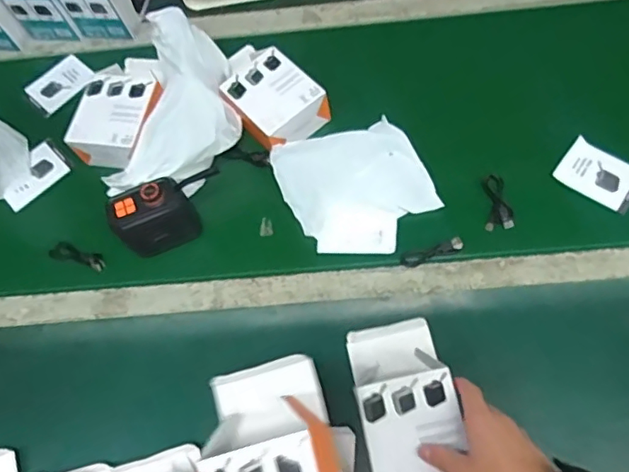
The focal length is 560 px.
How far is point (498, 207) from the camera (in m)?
0.70
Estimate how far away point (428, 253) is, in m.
0.68
